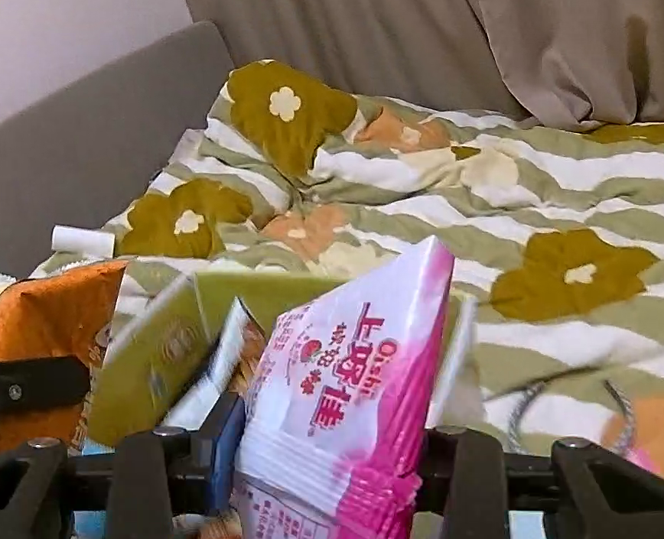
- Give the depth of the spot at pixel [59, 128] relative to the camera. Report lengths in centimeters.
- 122.3 cm
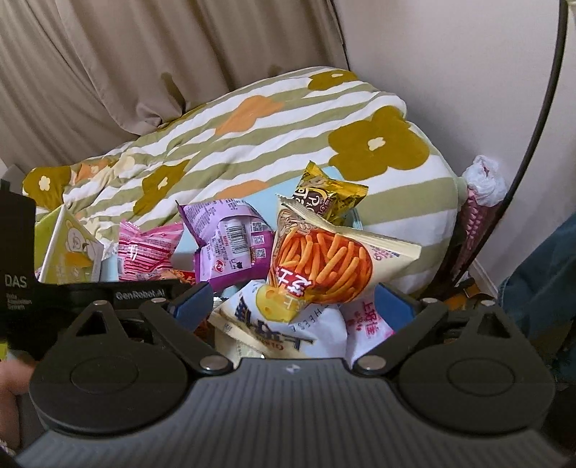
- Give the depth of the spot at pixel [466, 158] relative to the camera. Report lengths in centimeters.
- 71.3 cm
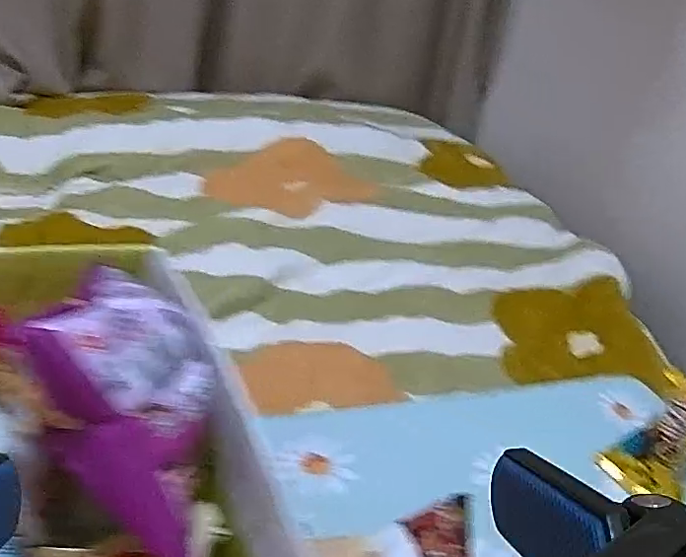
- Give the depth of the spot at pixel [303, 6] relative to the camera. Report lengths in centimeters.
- 146.4 cm
